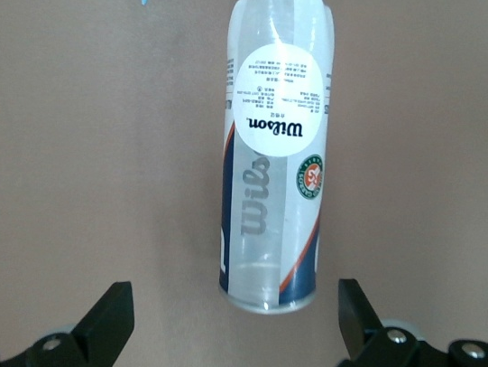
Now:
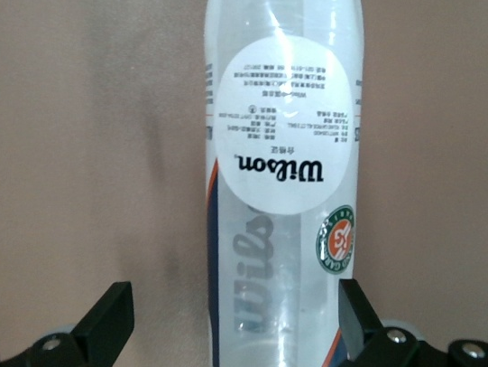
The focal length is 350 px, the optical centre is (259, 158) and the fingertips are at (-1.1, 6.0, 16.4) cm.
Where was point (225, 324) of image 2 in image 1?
[235, 230]
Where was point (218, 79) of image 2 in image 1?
[237, 69]
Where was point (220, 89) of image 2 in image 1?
[238, 76]
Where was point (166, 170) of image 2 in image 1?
[193, 133]
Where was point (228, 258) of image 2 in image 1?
[239, 185]
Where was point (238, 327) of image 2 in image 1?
[243, 232]
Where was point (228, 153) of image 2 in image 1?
[242, 116]
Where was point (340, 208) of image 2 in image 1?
[313, 155]
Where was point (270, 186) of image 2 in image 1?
[268, 138]
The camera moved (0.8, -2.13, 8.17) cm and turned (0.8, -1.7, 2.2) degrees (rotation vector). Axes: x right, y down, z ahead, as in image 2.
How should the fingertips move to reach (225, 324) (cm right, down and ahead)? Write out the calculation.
Same point in image 1: (235, 230)
Lens distortion: small
Corrected for the turn = (235, 230) rotated by (-0.8, 1.7, -2.2) degrees = (248, 236)
Disparity in y = 236 - 324 = -88 px
Pixels from centre = 236 - 158 = 78 px
Depth = (focal length * move down - pixels from centre * move ahead) / disparity = (350 * (-2.13) - 78 * 8.17) / (-88) = (-745.5 - 637.26) / (-88) = -1382.76 / (-88) = 15.7 cm
Right of the camera = (x - centre x) * depth / focal length = (225 - 259) * 15.7 / 350 = -1.5 cm
Down from the camera = (y - centre y) * depth / focal length = (324 - 158) * 15.7 / 350 = 7.4 cm
Offset = (right, down, depth) - fingertips = (-1.5, 7.4, 15.7) - (-1.1, 6.0, 16.4) = (-0.4, 1.4, -0.7) cm
Would the fingertips close on that exact spot? maybe
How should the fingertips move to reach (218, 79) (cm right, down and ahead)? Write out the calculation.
Same point in image 1: (237, 69)
Lens distortion: small
Corrected for the turn = (237, 69) rotated by (-0.8, 1.7, -2.2) degrees = (244, 75)
Disparity in x = 244 - 218 = 26 px
Pixels from centre = 244 - 259 = -15 px
Depth = (focal length * move right - pixels from centre * move ahead) / disparity = (350 * 0.8 - (-15) * 8.17) / 26 = (280 - (-122.55)) / 26 = 402.55 / 26 = 15.5 cm
Right of the camera = (x - centre x) * depth / focal length = (218 - 259) * 15.5 / 350 = -1.8 cm
Down from the camera = (y - centre y) * depth / focal length = (79 - 158) * 15.5 / 350 = -3.5 cm
Offset = (right, down, depth) - fingertips = (-1.8, -3.5, 15.5) - (-1.1, 6.0, 16.4) = (-0.7, -9.5, -0.9) cm
Would the fingertips close on that exact spot? no
